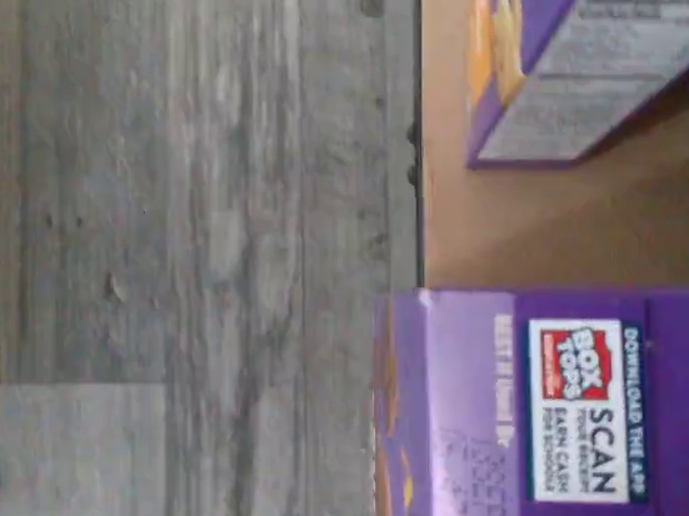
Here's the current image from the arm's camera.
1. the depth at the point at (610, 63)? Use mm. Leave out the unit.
207
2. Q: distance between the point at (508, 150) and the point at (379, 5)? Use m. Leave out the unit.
0.160
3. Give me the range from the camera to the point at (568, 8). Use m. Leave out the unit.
0.173
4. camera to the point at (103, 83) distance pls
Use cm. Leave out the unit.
42.7
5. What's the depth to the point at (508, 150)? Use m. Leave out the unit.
0.309
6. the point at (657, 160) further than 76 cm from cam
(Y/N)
N
